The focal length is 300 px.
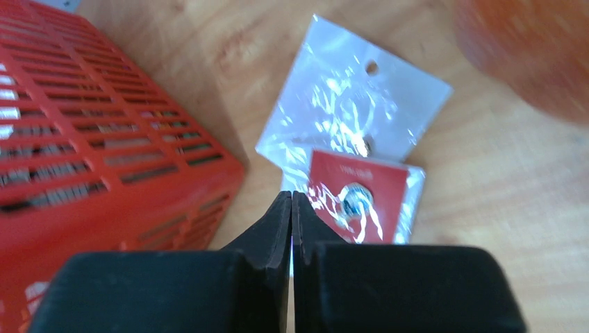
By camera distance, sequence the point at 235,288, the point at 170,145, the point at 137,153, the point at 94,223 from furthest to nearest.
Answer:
the point at 170,145, the point at 137,153, the point at 94,223, the point at 235,288

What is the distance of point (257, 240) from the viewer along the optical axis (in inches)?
3.42

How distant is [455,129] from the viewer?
0.17m

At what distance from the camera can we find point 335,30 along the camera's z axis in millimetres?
191

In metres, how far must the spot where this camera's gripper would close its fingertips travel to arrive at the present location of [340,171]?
0.07

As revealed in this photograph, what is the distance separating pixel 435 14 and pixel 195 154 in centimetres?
17.6

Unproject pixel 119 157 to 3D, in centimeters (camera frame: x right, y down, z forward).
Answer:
(-9.9, -0.4, 17.0)

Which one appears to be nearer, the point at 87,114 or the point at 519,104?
the point at 519,104

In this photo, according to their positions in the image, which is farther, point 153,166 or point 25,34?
point 25,34

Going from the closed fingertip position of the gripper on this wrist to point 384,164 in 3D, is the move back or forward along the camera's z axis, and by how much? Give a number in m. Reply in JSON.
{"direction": "forward", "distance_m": 0.043}

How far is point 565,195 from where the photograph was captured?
154 millimetres

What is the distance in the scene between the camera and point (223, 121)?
258mm

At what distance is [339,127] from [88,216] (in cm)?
14.9

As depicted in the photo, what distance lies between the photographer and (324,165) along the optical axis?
211 millimetres

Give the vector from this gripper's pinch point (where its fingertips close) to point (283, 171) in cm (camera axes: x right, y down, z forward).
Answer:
(0.0, -1.3, 8.0)

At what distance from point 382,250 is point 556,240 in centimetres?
18.5

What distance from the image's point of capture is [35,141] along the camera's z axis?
0.475 feet

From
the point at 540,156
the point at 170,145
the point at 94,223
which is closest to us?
the point at 94,223

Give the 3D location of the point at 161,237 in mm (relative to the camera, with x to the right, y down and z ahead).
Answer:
(-81, 45, 185)

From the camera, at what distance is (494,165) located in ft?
0.55

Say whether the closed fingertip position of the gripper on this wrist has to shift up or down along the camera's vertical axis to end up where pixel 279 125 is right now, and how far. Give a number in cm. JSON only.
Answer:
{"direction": "up", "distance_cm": 4.7}

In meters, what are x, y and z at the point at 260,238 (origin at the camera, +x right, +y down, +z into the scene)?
(-0.009, 0.022, 0.089)

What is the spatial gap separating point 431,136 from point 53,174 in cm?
20.2

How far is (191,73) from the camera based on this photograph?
0.875 feet

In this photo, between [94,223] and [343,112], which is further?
[343,112]

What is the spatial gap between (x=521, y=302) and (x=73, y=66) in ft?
1.10

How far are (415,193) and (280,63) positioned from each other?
13.2 centimetres
